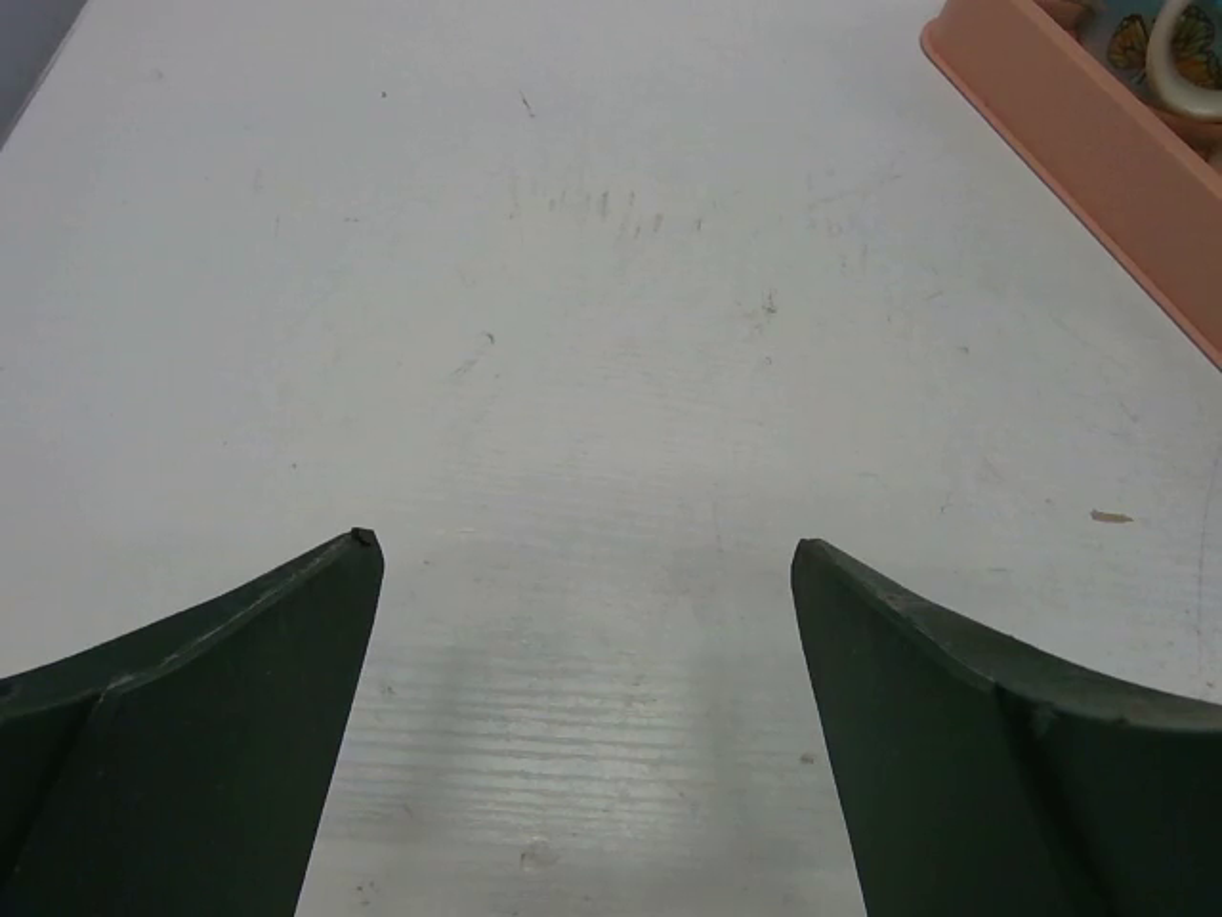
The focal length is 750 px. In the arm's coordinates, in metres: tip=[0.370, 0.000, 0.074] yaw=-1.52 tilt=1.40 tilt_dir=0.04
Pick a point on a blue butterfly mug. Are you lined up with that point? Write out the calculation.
Blue butterfly mug: pixel (1159, 46)
Spot straight below the gripper: (578, 640)
Gap right in the picture ≈ 0.208 m
Gap up in the picture ≈ 0.214 m
Picture right, in the arm's axes = (cos(yaw), sin(yaw)) = (cos(-1.52), sin(-1.52)) = (0.051, -0.999)
Picture up, in the arm's axes = (-sin(yaw), cos(yaw)) = (0.999, 0.051)
Move = gap right · picture right + gap up · picture up = 0.208 · (0.051, -0.999) + 0.214 · (0.999, 0.051) = (0.224, -0.197) m
Goal = tip + move = (0.370, 0.000) + (0.224, -0.197) = (0.594, -0.197) m
Distance to move = √(0.224² + (-0.197)²) = 0.298 m
Lined up (within 0.02 m)? 0.298 ≥ 0.02, so no
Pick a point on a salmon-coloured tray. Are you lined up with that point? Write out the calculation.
Salmon-coloured tray: pixel (1121, 161)
Spot straight below the gripper: (578, 640)
Gap right in the picture ≈ 0.188 m
Gap up in the picture ≈ 0.167 m
Picture right, in the arm's axes = (cos(yaw), sin(yaw)) = (cos(-1.52), sin(-1.52)) = (0.051, -0.999)
Picture up, in the arm's axes = (-sin(yaw), cos(yaw)) = (0.999, 0.051)
Move = gap right · picture right + gap up · picture up = 0.188 · (0.051, -0.999) + 0.167 · (0.999, 0.051) = (0.176, -0.179) m
Goal = tip + move = (0.370, 0.000) + (0.176, -0.179) = (0.546, -0.179) m
Distance to move = √(0.176² + (-0.179)²) = 0.251 m
Lined up (within 0.02 m)? 0.251 ≥ 0.02, so no
